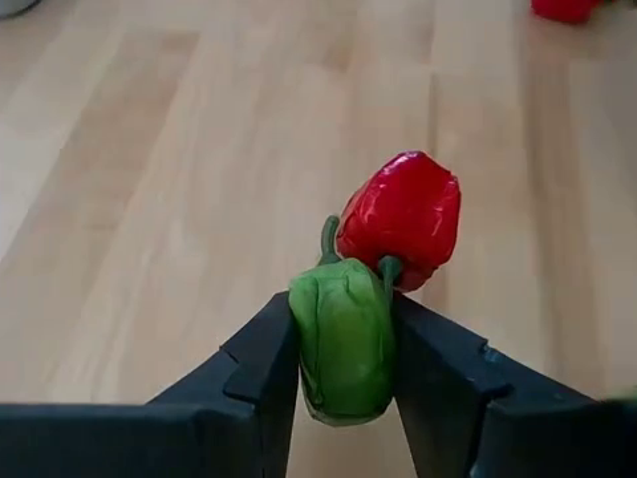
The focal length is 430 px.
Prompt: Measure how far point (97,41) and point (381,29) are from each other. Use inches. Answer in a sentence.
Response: Point (381,29) lies at a distance from point (97,41) of about 6.9 in.

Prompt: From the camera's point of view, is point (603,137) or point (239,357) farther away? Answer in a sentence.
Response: Between point (239,357) and point (603,137), the one lying at greater depth is point (603,137).

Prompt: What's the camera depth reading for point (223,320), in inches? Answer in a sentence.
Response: Seen from the camera, point (223,320) lies at a depth of 6.8 in.

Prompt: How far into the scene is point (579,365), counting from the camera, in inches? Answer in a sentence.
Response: From the look of it, point (579,365) is 6.6 in from the camera.

